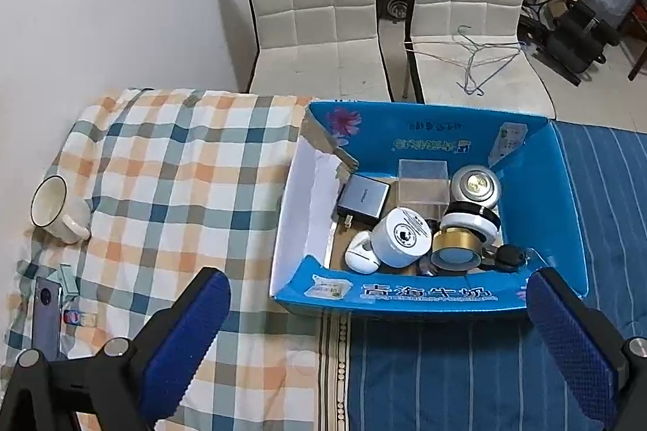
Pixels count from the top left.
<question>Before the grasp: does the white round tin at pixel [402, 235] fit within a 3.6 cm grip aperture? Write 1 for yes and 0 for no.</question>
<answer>0</answer>
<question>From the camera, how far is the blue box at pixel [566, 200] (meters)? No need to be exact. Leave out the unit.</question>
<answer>0.41</answer>
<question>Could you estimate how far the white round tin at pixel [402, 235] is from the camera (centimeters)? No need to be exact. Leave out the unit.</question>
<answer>44</answer>
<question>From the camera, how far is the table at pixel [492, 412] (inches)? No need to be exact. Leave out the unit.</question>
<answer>14</answer>
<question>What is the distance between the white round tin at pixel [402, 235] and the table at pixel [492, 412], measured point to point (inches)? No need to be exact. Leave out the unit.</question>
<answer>10</answer>
